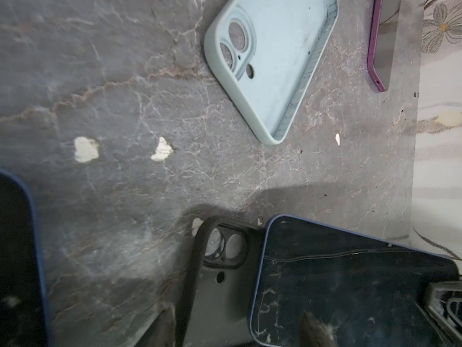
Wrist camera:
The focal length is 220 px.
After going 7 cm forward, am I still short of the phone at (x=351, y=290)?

no

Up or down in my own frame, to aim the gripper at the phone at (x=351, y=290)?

down

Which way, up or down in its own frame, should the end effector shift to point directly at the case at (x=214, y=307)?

down

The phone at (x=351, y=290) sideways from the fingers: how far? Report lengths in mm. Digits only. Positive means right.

73

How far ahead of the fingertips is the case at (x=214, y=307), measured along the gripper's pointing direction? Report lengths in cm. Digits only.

2.4

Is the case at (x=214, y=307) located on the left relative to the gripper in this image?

yes

